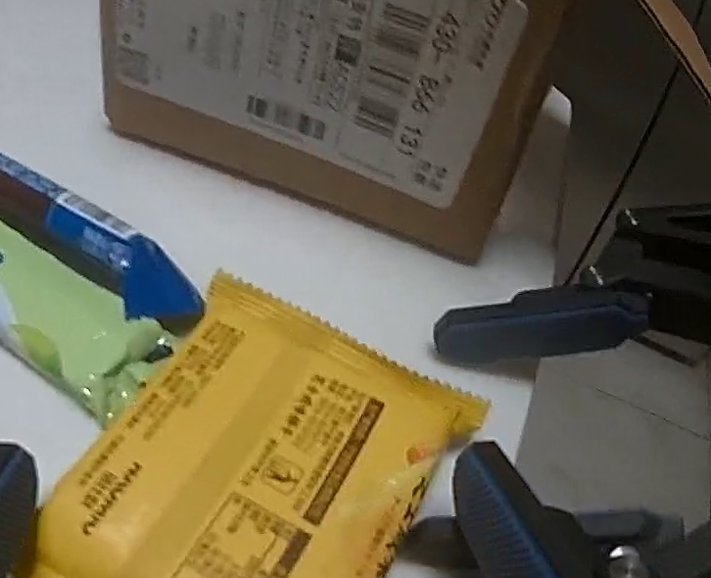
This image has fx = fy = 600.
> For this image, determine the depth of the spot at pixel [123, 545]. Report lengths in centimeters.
10.5 centimeters.
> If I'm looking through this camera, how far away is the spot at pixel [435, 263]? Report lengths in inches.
8.1 inches.
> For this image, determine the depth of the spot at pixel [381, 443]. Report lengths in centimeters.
13.4 centimeters.
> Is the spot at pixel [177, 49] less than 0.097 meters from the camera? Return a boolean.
False
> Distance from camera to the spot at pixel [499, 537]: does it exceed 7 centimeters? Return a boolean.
True
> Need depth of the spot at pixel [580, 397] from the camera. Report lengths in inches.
47.4 inches.
